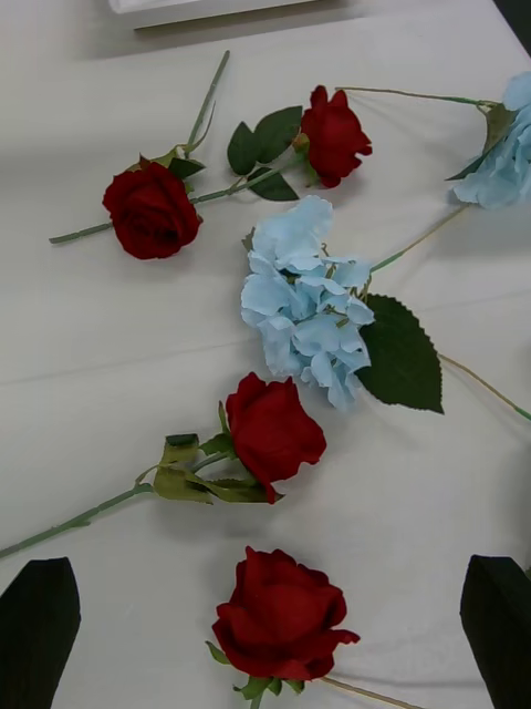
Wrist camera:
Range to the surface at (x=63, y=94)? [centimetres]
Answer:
Roughly 54 cm from the viewpoint.
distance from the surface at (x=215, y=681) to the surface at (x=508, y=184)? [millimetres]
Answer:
About 481 mm apart.
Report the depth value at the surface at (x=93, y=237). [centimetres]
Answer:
45 cm from the camera.
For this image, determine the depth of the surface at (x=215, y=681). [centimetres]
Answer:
Its depth is about 29 cm.
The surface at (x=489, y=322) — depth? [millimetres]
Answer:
The depth is 393 mm.
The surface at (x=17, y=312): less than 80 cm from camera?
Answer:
yes
